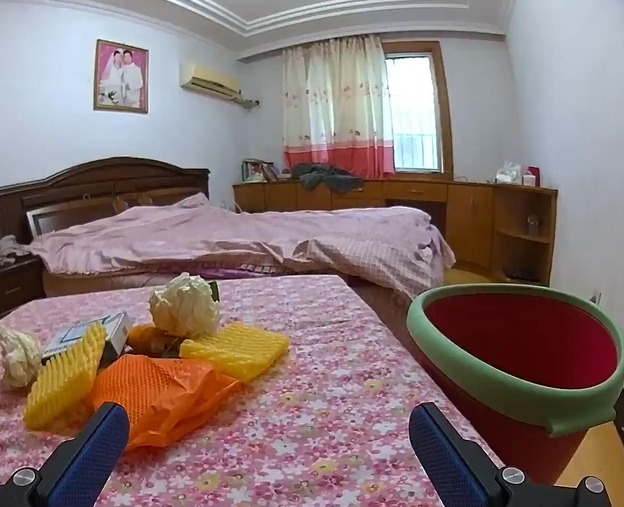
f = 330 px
What's the depth to point (51, 271)? Round it. The depth of point (51, 271) is 4 feet.
Which has the larger distance to the camera, point (503, 257) or point (213, 363)? Of point (503, 257) and point (213, 363), the one farther from the camera is point (503, 257).
Which has the larger depth value, point (326, 226) or point (417, 487)? Measured from the camera, the farther of point (326, 226) and point (417, 487) is point (326, 226).
Tell which is farther away: point (470, 279) or point (319, 25). As for point (470, 279) and point (319, 25), the farther away is point (319, 25).
Report the point-to-point distance between point (470, 279) and point (326, 226). Round it. The distance from point (470, 279) to point (326, 226) is 5 feet.
